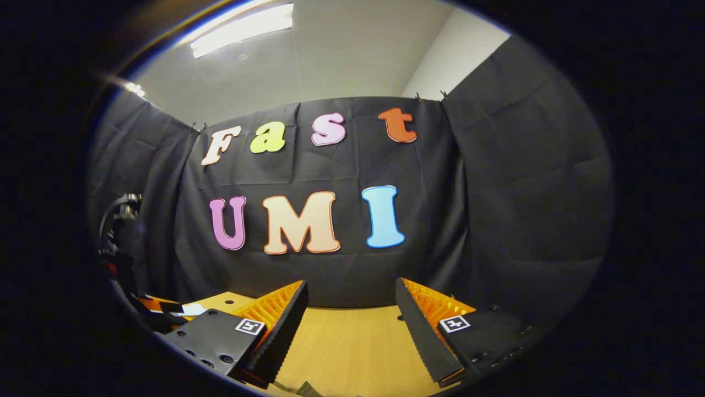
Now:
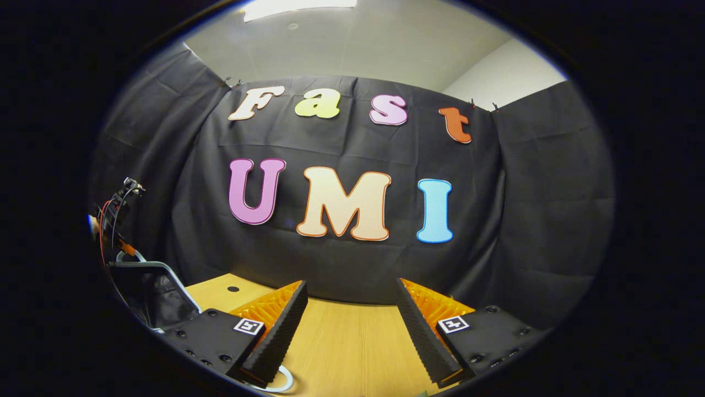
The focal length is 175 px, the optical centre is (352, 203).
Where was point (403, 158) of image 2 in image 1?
[345, 173]
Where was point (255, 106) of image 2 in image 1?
[220, 149]
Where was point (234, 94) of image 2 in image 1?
[203, 138]
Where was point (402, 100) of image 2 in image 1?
[340, 116]
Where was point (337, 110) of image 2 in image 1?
[283, 142]
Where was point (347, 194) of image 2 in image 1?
[298, 215]
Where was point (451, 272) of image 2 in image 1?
[415, 272]
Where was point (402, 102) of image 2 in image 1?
[340, 118]
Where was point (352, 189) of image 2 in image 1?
[302, 211]
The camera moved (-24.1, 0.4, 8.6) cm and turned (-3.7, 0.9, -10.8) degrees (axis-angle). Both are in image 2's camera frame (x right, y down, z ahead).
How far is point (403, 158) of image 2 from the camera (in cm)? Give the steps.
Match in image 1: (345, 173)
Lens distortion: too large to triangulate
Depth by eye ≈ 72.7 cm
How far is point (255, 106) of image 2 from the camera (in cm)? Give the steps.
Match in image 1: (220, 149)
Lens distortion: too large to triangulate
Depth by eye ≈ 74.2 cm
